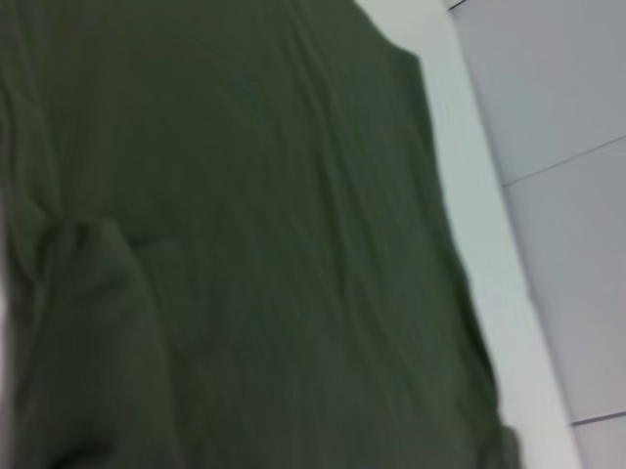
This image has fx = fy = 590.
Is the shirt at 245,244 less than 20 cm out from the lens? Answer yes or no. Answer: no
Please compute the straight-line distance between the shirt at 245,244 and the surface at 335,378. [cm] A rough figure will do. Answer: Roughly 10 cm in a straight line.
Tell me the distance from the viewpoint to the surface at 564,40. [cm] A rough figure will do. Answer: I'd estimate 101 cm.
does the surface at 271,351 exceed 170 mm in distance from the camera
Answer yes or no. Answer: yes
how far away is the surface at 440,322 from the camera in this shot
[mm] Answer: The surface at 440,322 sits about 527 mm away.
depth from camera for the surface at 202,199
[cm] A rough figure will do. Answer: The surface at 202,199 sits about 30 cm away.
